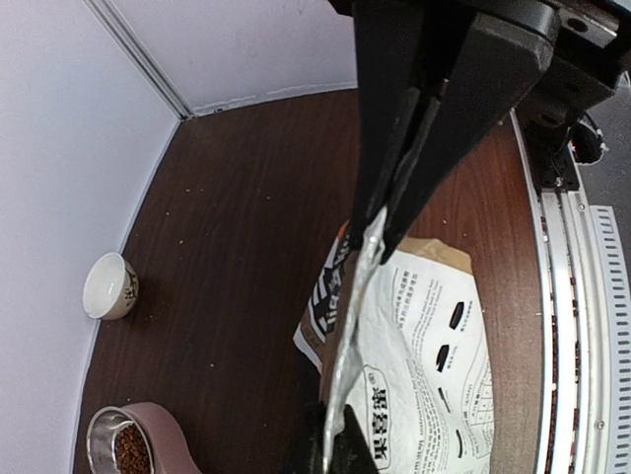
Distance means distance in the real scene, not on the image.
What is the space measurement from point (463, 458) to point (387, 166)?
0.18 metres

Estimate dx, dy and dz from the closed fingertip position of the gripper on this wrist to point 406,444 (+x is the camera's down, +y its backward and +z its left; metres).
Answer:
(0.032, -0.031, -0.034)

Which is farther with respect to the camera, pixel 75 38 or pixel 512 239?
pixel 75 38

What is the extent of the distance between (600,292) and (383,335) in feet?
1.13

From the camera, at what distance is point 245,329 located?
1.407 ft

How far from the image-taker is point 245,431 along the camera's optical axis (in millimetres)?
366

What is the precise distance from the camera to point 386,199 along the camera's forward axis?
3.70 inches

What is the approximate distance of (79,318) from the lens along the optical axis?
19.70 inches

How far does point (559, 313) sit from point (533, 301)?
36mm

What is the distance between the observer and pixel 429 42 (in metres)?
0.07

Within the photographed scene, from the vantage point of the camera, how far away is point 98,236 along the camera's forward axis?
55.0 cm

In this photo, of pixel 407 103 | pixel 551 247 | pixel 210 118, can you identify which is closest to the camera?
pixel 407 103

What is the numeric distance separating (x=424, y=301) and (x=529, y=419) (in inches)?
9.68

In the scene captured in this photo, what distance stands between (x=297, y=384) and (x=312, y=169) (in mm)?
321

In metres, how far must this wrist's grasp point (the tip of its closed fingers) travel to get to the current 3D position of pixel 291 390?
0.31

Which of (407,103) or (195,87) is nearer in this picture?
(407,103)

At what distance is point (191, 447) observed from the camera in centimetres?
37.3

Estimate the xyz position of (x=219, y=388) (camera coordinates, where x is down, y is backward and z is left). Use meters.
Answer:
(0.188, -0.402, 0.140)

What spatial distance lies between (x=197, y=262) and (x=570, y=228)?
1.795 feet

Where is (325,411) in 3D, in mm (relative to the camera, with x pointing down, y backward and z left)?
(45, -83, 0)

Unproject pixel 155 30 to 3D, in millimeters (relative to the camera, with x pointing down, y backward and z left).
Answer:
(-469, -549, 365)

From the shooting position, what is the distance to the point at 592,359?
0.28m

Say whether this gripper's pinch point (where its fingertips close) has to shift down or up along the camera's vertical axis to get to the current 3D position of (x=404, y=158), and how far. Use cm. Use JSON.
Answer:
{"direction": "up", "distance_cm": 7.7}

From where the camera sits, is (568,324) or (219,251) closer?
(568,324)

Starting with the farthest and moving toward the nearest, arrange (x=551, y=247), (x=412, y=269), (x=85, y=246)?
1. (x=85, y=246)
2. (x=551, y=247)
3. (x=412, y=269)

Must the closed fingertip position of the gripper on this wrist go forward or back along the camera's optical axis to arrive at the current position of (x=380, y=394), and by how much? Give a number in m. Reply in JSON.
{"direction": "forward", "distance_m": 0.032}

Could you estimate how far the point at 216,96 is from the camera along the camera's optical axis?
2.344 feet
